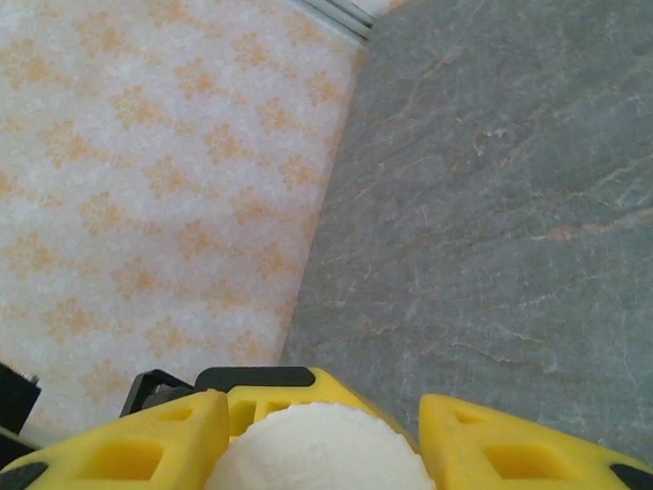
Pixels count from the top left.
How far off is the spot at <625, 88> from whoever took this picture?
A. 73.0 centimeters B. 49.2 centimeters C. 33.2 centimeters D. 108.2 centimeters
C
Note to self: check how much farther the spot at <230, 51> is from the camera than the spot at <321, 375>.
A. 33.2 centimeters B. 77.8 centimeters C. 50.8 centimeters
C
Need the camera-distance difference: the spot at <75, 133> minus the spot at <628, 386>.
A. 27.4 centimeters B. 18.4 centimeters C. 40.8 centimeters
A
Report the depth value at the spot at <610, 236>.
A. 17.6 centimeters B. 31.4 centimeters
B
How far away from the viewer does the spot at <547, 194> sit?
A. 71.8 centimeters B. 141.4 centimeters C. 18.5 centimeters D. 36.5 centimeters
D
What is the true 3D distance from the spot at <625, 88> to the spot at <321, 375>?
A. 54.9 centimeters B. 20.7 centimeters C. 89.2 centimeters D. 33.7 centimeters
D
